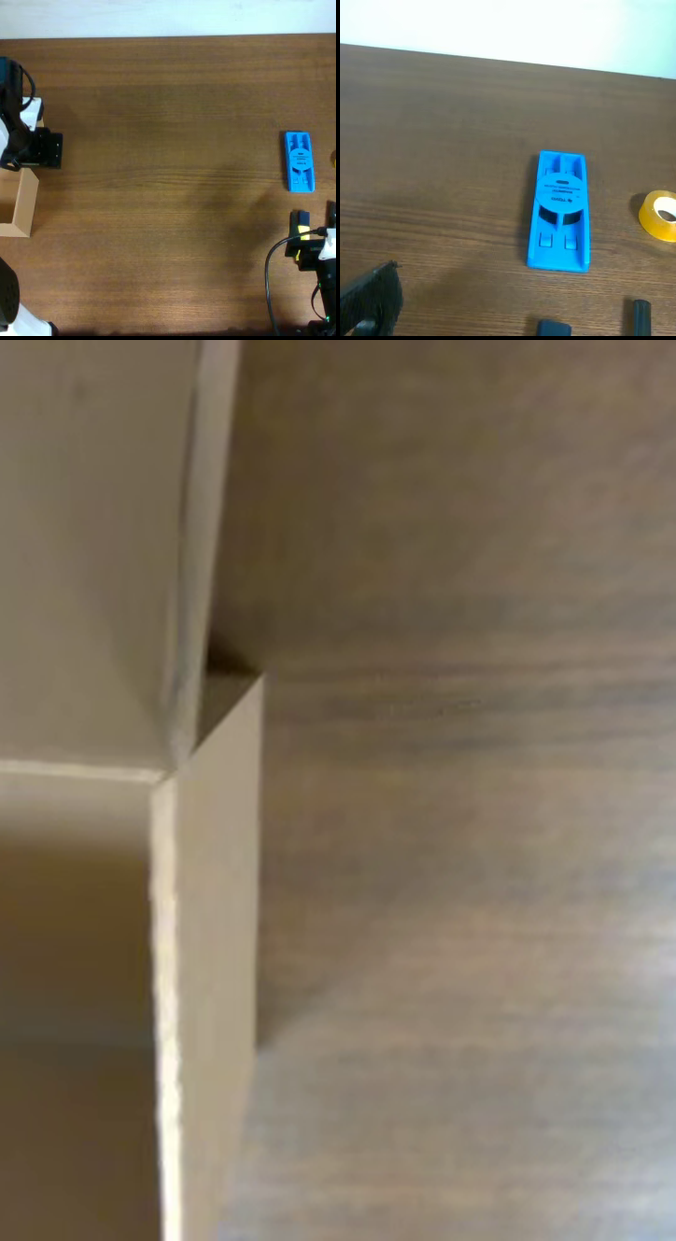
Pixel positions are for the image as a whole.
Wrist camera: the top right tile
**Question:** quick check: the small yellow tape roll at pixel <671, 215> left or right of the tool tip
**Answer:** right

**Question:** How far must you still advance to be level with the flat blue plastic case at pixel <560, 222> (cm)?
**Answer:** 16.1 centimetres

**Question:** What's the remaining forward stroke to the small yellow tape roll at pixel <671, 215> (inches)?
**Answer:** 7.9 inches

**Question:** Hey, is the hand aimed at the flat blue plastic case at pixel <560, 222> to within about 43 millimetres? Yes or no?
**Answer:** no

